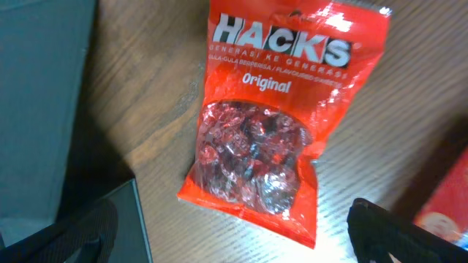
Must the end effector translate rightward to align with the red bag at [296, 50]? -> Yes
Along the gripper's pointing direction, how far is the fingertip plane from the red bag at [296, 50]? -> ~81 millimetres
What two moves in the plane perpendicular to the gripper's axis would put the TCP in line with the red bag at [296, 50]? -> 39 millimetres to the right; 56 millimetres up
